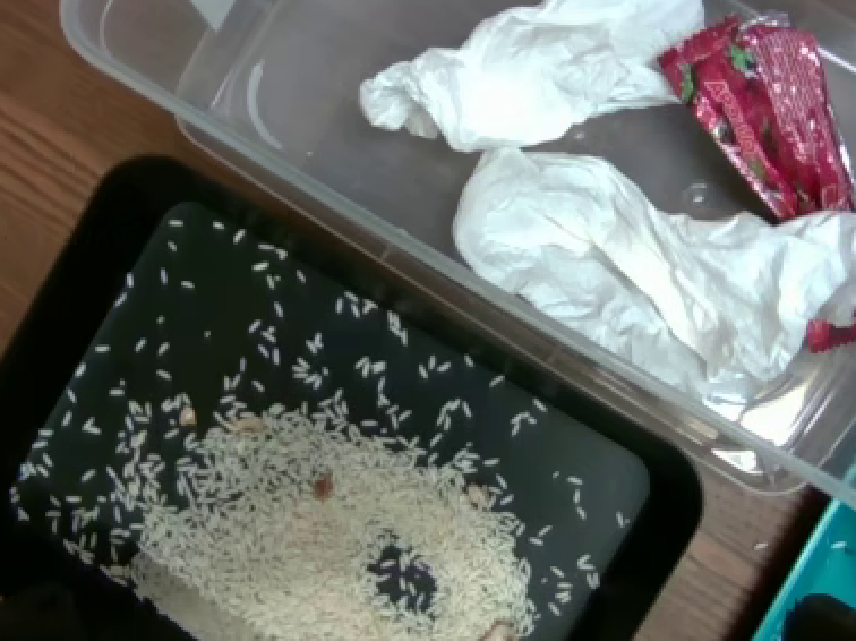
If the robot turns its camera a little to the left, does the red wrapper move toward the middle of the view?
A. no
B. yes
A.
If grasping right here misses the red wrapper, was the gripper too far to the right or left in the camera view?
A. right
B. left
B.
